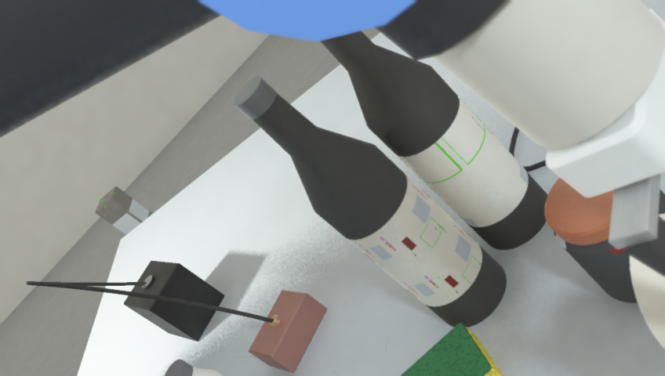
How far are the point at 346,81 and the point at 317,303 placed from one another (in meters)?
0.482

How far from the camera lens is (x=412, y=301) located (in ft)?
2.491

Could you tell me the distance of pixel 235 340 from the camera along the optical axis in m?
0.955

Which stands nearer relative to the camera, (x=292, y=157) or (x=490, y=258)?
(x=292, y=157)

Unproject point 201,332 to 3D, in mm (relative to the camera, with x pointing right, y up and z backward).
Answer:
(-182, -202, -1024)

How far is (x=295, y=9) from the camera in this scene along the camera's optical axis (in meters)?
0.205

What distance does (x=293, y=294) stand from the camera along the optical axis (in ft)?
2.793

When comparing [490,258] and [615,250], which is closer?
[615,250]

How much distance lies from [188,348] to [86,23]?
859 millimetres

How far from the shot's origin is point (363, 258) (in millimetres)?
867

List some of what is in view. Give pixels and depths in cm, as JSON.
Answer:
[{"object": "bottle", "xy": [382, 211], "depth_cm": 59.7}]

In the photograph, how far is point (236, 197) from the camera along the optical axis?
1236 mm

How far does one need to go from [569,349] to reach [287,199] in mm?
583

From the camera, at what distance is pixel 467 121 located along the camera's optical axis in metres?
0.637

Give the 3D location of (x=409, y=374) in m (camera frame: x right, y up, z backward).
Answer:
(0.069, -0.168, -0.659)

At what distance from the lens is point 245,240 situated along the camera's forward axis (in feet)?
3.645

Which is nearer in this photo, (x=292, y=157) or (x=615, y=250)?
(x=615, y=250)

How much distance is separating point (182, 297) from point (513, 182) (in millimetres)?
527
